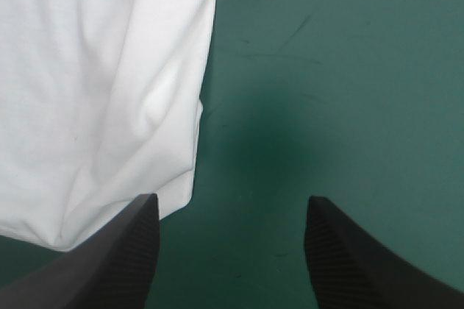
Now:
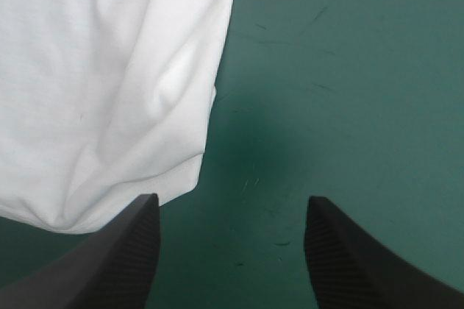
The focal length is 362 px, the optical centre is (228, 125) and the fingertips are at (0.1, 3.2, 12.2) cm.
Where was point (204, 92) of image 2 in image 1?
[188, 110]
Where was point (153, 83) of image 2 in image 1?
[137, 105]
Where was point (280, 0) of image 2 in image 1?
[262, 13]
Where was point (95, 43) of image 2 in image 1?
[84, 68]
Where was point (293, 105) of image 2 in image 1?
[283, 116]
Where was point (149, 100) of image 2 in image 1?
[135, 121]
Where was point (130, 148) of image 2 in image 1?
[120, 168]
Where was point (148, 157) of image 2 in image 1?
[139, 176]
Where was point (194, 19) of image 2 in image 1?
[174, 40]
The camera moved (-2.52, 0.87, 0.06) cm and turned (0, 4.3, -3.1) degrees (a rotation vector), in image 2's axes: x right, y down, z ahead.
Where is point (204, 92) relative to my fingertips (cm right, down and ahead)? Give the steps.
Match in image 1: (188, 110)
Lens distortion: small
With the camera's turn undone = (188, 110) rotated by (0, -4.3, 3.1) degrees = (161, 107)
Shift in x = 161 - 204 = -43 px
Pixels from centre = 161 - 228 = -67 px
Depth = (focal length * move right - pixels from centre * move ahead) / shift = (362 * (-2.52) - (-67) * 0.06) / (-43) = (-912.24 - (-4.02)) / (-43) = -908.22 / (-43) = 21.1 cm
Right of the camera = (x - centre x) * depth / focal length = (204 - 228) * 21.1 / 362 = -1.4 cm
Down from the camera = (y - centre y) * depth / focal length = (92 - 125) * 21.1 / 362 = -1.9 cm
Offset = (right, down, depth) - fingertips = (-1.4, -1.9, 21.1) - (0.1, 3.2, 12.2) = (-1.5, -5.1, 8.9) cm
Between the fingers? no
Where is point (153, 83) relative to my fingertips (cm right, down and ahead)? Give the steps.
Match in image 1: (137, 105)
Lens distortion: small
With the camera's turn undone = (137, 105) rotated by (0, -4.3, 3.1) degrees = (109, 99)
Shift in x = 109 - 153 = -44 px
Pixels from centre = 109 - 228 = -119 px
Depth = (focal length * move right - pixels from centre * move ahead) / shift = (362 * (-2.52) - (-119) * 0.06) / (-44) = (-912.24 - (-7.14)) / (-44) = -905.1 / (-44) = 20.6 cm
Right of the camera = (x - centre x) * depth / focal length = (153 - 228) * 20.6 / 362 = -4.3 cm
Down from the camera = (y - centre y) * depth / focal length = (83 - 125) * 20.6 / 362 = -2.4 cm
Offset = (right, down, depth) - fingertips = (-4.3, -2.4, 20.6) - (0.1, 3.2, 12.2) = (-4.4, -5.6, 8.4) cm
Between the fingers? no
